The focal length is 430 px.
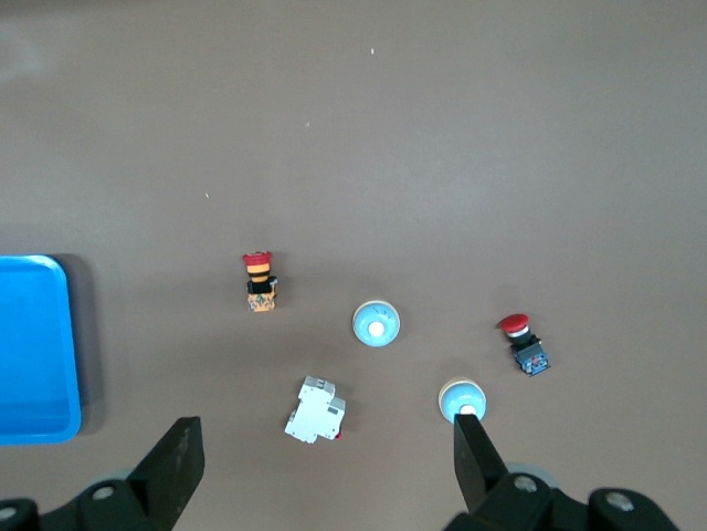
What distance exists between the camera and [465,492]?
134mm

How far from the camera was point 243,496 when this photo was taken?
626mm

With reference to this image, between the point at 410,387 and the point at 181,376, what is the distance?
327 millimetres

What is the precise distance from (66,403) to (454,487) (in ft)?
1.892

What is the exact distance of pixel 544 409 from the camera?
600mm

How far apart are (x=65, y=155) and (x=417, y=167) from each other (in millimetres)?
481

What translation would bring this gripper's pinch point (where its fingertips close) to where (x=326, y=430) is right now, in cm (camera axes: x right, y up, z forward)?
(-2.9, -16.1, 41.1)

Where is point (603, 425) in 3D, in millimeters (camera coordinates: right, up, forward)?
(351, -224, 600)

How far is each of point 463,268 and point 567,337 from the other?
17.5cm

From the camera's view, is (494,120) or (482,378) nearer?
(494,120)

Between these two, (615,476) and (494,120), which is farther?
(615,476)

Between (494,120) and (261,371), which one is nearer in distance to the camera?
(494,120)

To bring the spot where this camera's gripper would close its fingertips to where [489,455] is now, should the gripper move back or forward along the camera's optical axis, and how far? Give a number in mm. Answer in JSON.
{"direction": "back", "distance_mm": 45}

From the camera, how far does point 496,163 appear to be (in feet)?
1.860

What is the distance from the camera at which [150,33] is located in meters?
0.562

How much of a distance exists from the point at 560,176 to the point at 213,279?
0.491 meters

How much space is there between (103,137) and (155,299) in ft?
0.757

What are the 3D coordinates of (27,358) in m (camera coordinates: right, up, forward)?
(-0.475, -0.132, 0.611)

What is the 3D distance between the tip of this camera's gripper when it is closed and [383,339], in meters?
0.410

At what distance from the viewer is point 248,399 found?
0.611 metres

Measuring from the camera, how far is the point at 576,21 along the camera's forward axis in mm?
546

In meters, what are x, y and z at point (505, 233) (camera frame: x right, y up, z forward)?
(0.202, 0.045, 0.577)

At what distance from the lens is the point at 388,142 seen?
568 mm

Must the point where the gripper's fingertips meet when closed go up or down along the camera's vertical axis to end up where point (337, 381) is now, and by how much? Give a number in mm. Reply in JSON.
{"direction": "down", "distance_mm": 101}

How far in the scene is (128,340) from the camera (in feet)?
1.988
